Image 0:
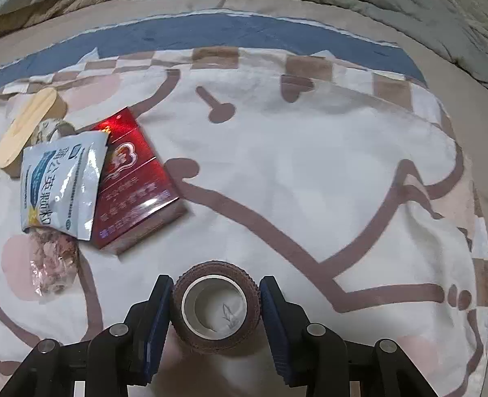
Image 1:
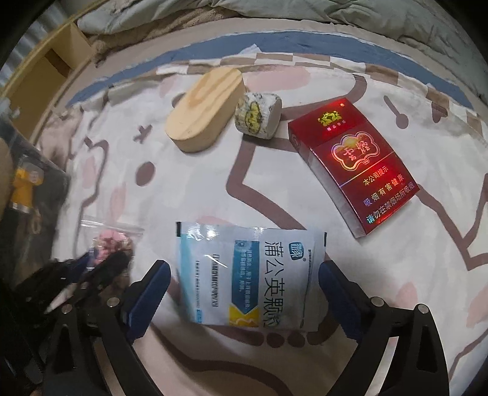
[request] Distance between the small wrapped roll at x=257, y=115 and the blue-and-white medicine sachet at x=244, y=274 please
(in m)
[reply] 0.098 m.
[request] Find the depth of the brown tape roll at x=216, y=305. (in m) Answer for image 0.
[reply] 0.100 m.
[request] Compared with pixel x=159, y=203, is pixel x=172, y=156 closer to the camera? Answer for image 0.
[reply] No.
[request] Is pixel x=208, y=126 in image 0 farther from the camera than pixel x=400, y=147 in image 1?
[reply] Yes.
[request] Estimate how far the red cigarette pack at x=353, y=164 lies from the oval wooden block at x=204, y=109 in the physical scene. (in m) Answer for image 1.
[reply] 0.116 m.
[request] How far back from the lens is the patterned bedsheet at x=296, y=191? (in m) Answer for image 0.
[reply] 0.155 m.
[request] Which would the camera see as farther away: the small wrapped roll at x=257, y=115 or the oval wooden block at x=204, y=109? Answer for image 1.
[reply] The oval wooden block.
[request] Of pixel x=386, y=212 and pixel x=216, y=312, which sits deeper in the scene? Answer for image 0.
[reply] Pixel x=386, y=212.
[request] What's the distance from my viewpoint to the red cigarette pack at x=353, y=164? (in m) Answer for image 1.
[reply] 0.097 m.
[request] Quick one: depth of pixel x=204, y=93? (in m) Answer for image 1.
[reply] 0.141 m.
